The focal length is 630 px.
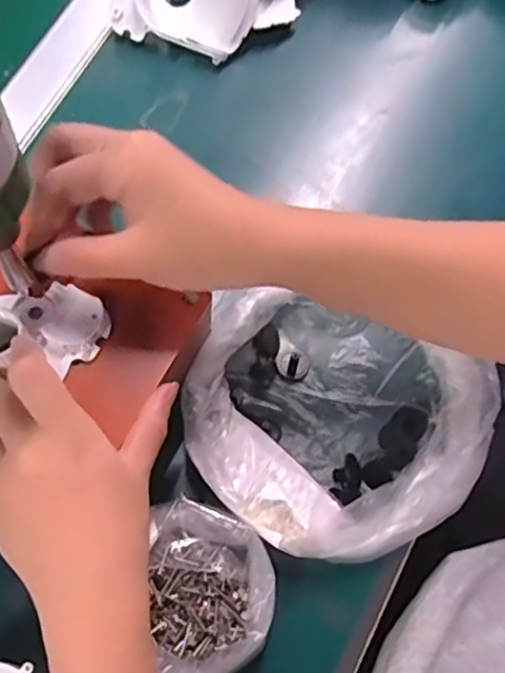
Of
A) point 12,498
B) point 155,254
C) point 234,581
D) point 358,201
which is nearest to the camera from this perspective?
point 12,498

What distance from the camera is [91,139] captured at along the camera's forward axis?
0.305 metres

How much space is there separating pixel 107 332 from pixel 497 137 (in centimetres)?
33.0

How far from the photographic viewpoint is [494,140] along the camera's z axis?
0.501 m

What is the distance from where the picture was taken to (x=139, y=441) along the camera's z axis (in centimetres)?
29.7

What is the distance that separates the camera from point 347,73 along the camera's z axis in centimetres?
50.9

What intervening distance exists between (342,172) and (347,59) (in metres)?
0.101

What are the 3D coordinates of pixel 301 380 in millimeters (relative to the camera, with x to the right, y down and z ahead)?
(30, 30, 404)

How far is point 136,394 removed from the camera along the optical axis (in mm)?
320

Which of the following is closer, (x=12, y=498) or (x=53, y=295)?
(x=12, y=498)

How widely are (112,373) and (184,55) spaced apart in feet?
0.947

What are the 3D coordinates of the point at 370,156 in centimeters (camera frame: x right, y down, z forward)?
(8.0, -12.1, 48.2)

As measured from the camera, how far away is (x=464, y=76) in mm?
514

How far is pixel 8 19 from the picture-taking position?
104.2cm

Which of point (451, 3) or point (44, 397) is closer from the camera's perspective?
point (44, 397)

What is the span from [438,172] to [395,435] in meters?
0.198

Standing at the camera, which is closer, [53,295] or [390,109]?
[53,295]

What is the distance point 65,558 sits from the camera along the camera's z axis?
25.7cm

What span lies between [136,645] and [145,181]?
205 millimetres

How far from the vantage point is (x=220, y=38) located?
19.76 inches

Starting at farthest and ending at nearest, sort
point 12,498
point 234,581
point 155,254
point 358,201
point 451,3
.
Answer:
1. point 451,3
2. point 358,201
3. point 234,581
4. point 155,254
5. point 12,498

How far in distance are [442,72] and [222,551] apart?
38.1 cm

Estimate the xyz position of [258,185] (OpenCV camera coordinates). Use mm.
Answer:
(2, -100, 464)
